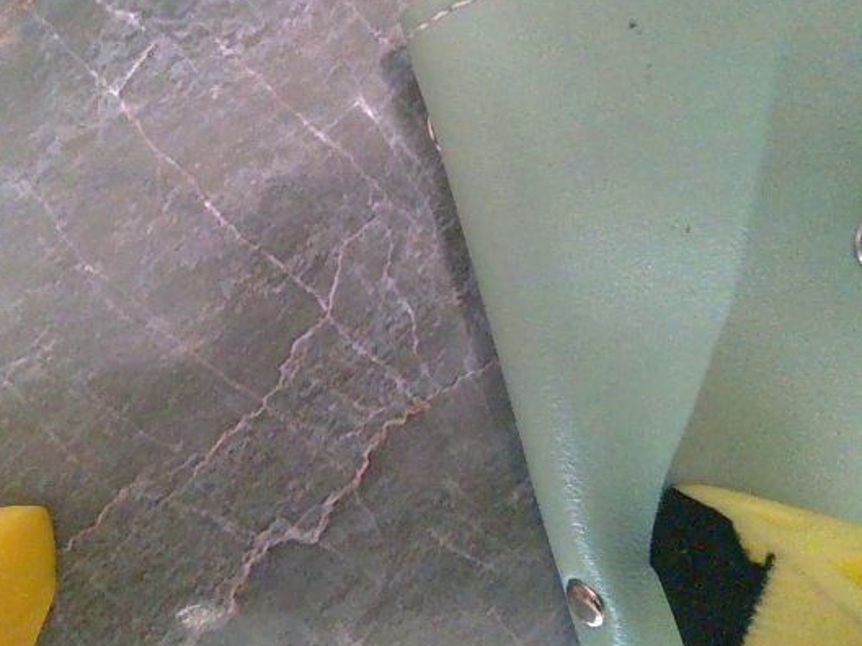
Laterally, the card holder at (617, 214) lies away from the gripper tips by 3 centimetres right.
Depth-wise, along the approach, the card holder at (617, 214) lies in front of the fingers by 1 centimetre.
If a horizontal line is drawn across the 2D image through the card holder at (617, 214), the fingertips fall below it.
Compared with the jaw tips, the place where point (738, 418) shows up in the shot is higher.
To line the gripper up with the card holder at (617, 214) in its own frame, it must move 4 centimetres up.
